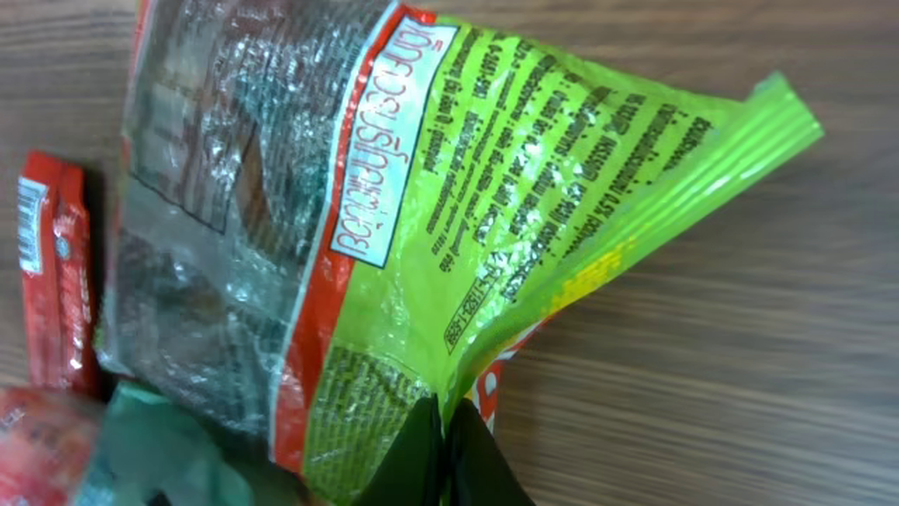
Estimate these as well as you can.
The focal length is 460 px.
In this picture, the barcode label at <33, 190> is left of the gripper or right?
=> left
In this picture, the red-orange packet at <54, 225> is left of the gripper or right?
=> left
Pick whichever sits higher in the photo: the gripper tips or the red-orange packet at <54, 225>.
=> the red-orange packet at <54, 225>
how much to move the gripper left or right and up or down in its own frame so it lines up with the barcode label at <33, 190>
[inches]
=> 5.8 in to the left, 0.9 in up
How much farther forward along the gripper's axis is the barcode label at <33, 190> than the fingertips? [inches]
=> 3.3 in
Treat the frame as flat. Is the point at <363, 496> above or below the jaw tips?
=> below
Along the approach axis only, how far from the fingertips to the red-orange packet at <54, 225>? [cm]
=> 7.8 cm
